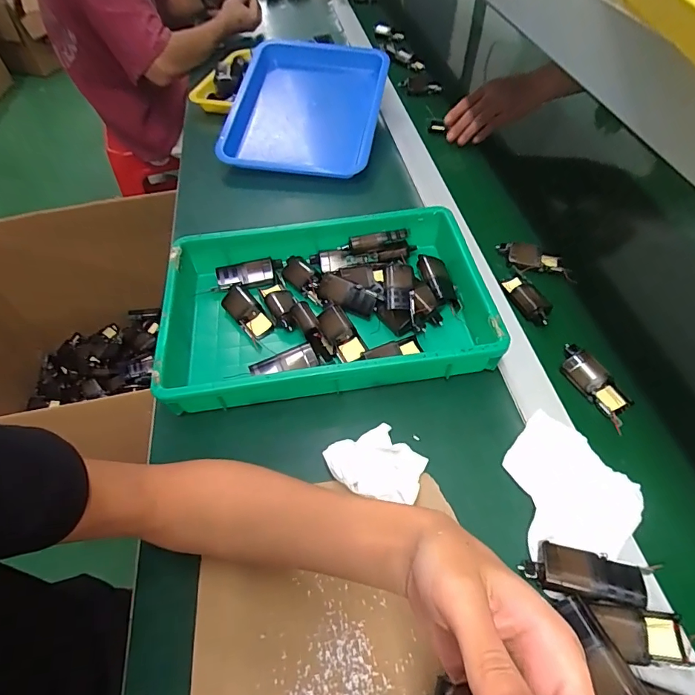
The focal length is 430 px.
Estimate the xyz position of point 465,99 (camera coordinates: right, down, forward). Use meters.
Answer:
(0.214, -0.447, 0.777)

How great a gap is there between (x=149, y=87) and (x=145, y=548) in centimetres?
121.3

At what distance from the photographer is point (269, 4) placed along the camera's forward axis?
1396mm

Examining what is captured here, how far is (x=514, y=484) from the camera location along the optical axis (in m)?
0.417

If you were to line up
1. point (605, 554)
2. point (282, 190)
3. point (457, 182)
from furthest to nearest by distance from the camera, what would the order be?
point (457, 182) → point (282, 190) → point (605, 554)

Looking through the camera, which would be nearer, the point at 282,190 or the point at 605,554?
the point at 605,554

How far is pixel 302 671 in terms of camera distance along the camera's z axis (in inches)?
13.27

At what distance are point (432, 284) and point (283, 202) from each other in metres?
0.336

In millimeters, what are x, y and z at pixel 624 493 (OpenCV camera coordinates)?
(263, 138, 409)

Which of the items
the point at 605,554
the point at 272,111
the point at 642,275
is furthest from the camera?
the point at 642,275

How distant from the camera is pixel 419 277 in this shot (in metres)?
0.563

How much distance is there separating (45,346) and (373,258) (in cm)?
98.5

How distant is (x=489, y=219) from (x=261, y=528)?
95.2 cm

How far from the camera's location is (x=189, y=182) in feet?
2.665

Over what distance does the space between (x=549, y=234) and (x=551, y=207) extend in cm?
8.2

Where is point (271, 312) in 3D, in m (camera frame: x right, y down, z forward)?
(-0.097, -0.045, 0.552)

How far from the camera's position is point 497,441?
444 mm

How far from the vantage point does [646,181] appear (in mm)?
1254

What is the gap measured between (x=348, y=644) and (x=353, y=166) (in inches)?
26.28

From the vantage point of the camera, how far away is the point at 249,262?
0.598m

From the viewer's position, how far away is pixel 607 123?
3.862 ft

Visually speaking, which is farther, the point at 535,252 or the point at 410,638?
the point at 535,252

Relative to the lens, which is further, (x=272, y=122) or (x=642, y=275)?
(x=642, y=275)
